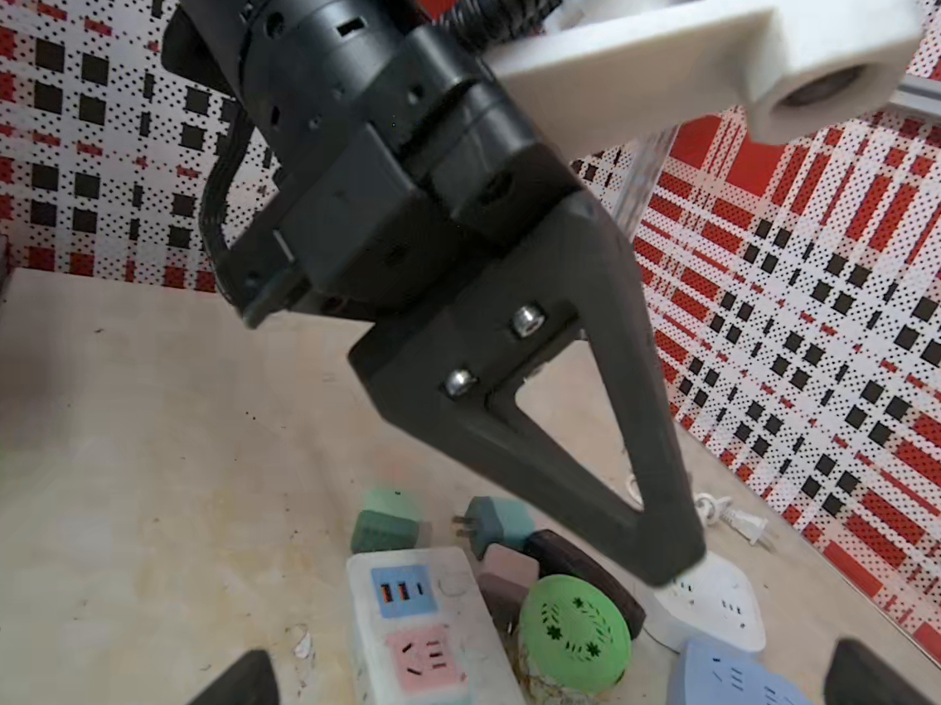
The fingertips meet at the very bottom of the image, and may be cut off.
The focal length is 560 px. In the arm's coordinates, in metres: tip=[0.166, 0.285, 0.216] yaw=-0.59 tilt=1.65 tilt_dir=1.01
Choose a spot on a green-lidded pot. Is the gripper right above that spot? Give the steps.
Green-lidded pot: pixel (574, 632)
Where the gripper would land: below the picture
Offset right in the picture ≈ 0.086 m
Offset up in the picture ≈ 0.180 m
Picture right, in the arm's axes = (cos(yaw), sin(yaw)) = (cos(-0.59), sin(-0.59)) = (0.831, -0.556)
Picture up, in the arm's axes = (-sin(yaw), cos(yaw)) = (0.556, 0.831)
Move = offset right · picture right + offset up · picture up = 0.086 · (0.831, -0.556) + 0.180 · (0.556, 0.831) = (0.172, 0.102) m
New position = tip + move = (0.166, 0.285) + (0.172, 0.102) = (0.338, 0.387) m
Distance to move = √(0.172² + 0.102²) = 0.200 m
Lined up (within 0.02 m)? 0.200 ≥ 0.02, so no
